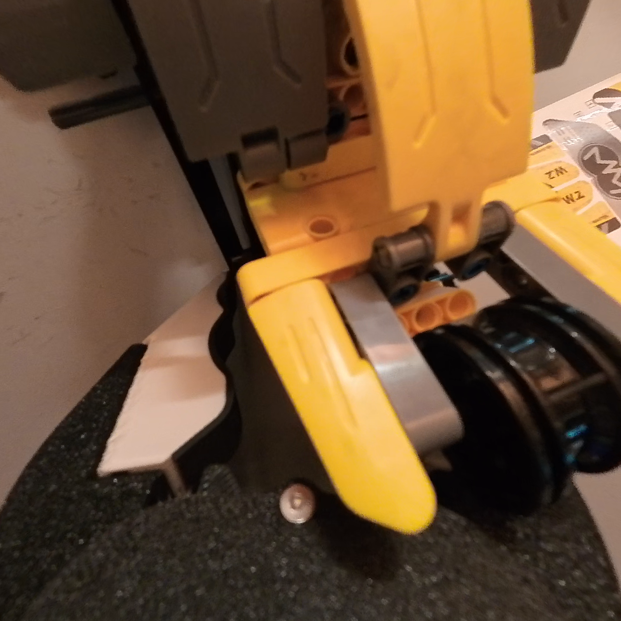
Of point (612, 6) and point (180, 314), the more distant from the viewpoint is point (612, 6).
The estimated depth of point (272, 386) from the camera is 15 cm.
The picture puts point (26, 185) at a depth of 18 cm.
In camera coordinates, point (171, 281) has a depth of 16 cm.
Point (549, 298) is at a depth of 5 cm.
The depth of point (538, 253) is 7 cm.
